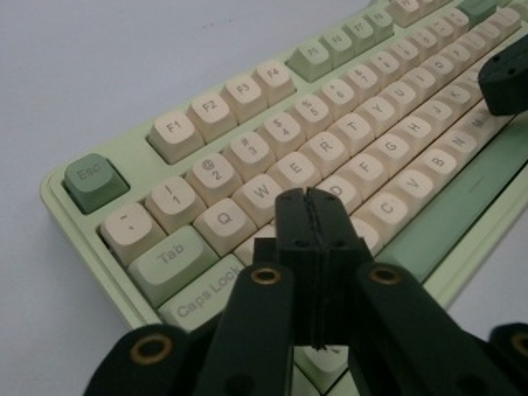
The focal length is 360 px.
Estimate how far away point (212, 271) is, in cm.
12.6
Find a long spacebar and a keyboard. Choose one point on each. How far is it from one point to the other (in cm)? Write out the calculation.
Long spacebar: pixel (419, 248), depth: about 13.7 cm
Keyboard: pixel (355, 119), depth: about 17.0 cm
Gap across the image: about 5.9 cm
Depth gap = 17.0 - 13.7 = 3.3 cm
Straight-line distance = sqrt(gap across the image^2 + depth gap^2) = sqrt(5.9^2 + 3.3^2) = 6.8 cm
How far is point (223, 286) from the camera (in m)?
0.12
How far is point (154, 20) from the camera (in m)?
0.26
